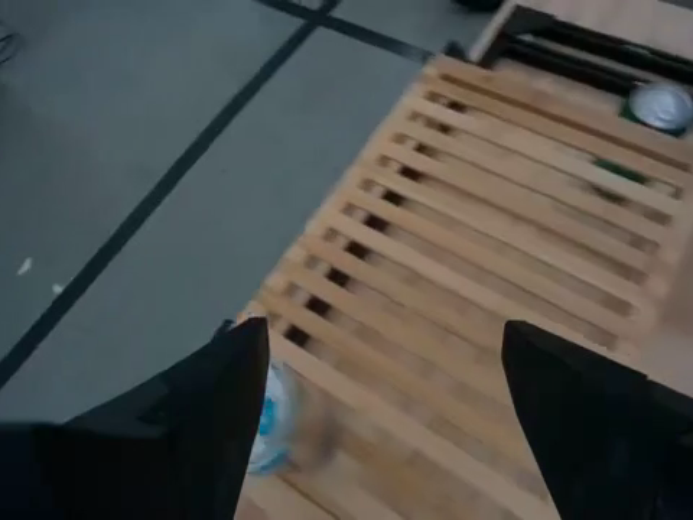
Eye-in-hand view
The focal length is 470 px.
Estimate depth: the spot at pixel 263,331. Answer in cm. 9.8 centimetres
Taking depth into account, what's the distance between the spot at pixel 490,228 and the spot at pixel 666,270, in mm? 125 millimetres
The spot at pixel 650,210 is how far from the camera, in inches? 13.7 inches
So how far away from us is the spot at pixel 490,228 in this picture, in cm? 35.3 centimetres
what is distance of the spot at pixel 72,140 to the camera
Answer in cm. 183.3 centimetres
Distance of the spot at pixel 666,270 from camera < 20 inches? yes
